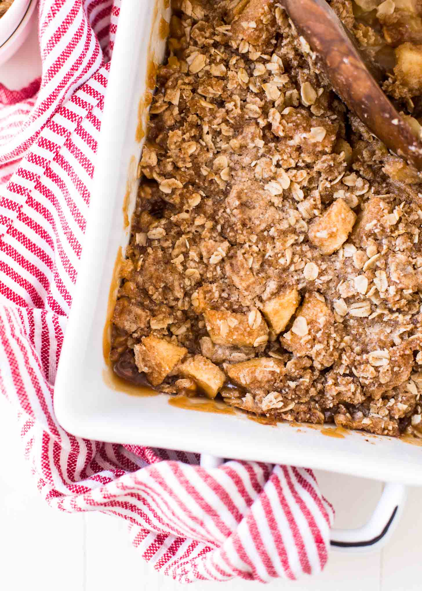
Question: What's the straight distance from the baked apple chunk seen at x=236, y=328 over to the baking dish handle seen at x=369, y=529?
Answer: 10.9 centimeters

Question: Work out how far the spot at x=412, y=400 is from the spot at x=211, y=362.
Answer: 9.1 centimeters

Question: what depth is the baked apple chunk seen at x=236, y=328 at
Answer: 38.5 centimeters

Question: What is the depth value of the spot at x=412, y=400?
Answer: 39.1 centimeters

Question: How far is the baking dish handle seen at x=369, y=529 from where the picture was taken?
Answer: 39.6 centimeters

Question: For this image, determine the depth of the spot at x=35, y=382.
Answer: 39.9 centimeters

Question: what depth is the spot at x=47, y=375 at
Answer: 41.3 centimeters

